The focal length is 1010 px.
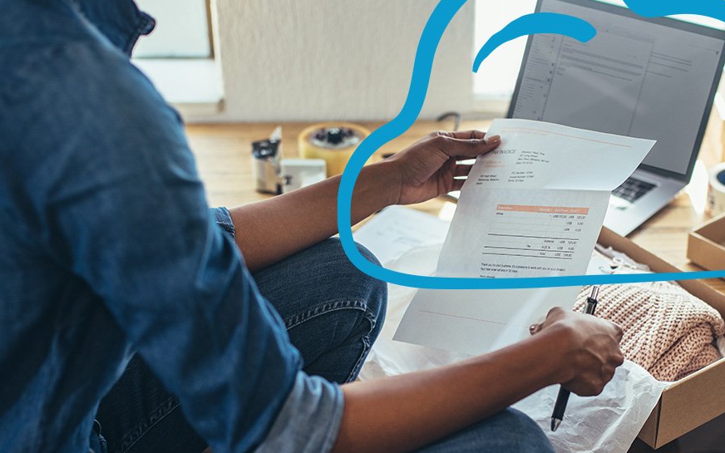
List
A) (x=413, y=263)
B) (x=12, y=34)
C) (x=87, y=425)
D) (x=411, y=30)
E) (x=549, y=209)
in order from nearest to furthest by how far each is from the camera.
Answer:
(x=12, y=34), (x=87, y=425), (x=549, y=209), (x=413, y=263), (x=411, y=30)

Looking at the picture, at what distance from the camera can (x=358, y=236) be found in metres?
1.52

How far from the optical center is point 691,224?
1568mm

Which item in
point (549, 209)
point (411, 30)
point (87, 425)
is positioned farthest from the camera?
point (411, 30)

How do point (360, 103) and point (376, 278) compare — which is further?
point (360, 103)

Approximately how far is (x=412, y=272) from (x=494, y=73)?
74 centimetres

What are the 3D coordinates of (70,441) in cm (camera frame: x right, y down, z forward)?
(-25, 18, 88)

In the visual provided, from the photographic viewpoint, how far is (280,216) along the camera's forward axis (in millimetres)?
1257

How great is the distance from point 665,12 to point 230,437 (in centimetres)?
66

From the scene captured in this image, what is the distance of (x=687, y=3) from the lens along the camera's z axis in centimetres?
110

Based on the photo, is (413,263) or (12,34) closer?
(12,34)

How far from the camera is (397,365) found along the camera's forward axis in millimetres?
1286

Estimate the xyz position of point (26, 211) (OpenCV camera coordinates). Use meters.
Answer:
(-0.24, -0.01, 0.76)

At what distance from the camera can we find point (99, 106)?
0.73 m

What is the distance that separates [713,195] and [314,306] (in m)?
0.72

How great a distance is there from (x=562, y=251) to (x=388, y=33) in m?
0.89

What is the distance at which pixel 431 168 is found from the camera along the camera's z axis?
51.2 inches

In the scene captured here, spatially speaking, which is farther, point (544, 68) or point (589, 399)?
point (544, 68)

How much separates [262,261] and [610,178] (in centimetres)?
43

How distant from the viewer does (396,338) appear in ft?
3.94

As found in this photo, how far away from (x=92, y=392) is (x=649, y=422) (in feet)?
2.04

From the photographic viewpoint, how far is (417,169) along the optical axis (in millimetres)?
1305

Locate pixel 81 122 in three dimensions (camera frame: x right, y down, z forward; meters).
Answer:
(-0.20, -0.07, 0.73)
